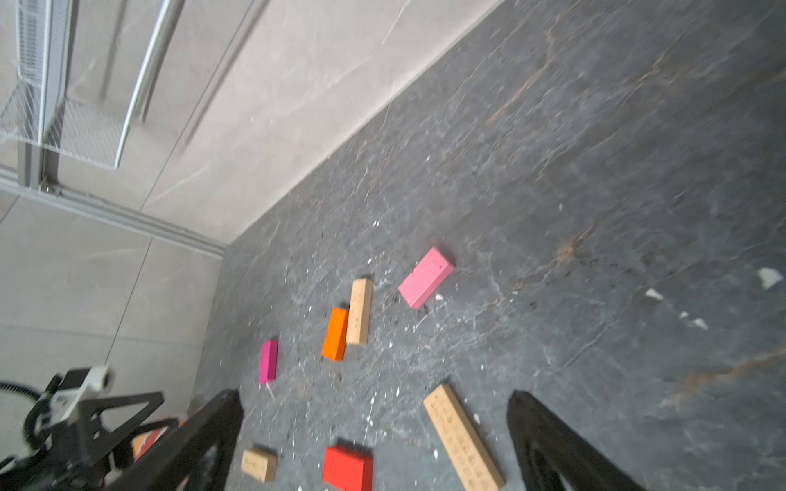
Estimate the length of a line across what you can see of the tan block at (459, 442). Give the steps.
True size ~ 2.8 cm
Edges: (446, 450), (477, 433)
Size in the image = sqrt((477 - 446)**2 + (450 - 433)**2) = 35 px
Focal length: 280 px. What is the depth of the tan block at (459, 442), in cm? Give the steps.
Depth = focal length * true size / size in the image = 280 * 2.8 / 35 = 22.4 cm
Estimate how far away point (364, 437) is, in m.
0.302
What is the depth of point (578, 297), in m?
0.212
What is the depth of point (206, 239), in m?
0.843
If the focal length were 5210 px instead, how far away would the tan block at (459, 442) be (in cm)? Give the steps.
Depth = focal length * true size / size in the image = 5210 * 2.8 / 35 = 416.8 cm
